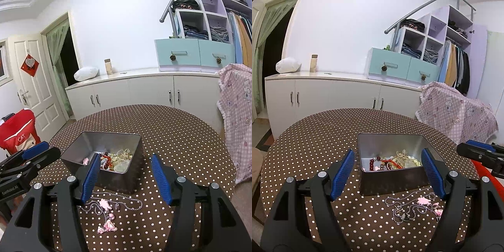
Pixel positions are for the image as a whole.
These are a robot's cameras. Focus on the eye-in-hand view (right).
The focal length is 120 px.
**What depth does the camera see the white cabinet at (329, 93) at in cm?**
around 89.5 cm

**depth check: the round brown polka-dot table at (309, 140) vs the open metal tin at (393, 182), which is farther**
the round brown polka-dot table

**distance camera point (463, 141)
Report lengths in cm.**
around 82.0 cm

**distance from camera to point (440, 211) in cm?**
around 14.4 cm

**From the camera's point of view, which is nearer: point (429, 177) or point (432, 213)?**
point (429, 177)

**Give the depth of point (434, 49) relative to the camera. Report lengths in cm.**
around 107.6 cm

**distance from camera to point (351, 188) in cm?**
around 18.3 cm

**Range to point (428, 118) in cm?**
around 106.3 cm

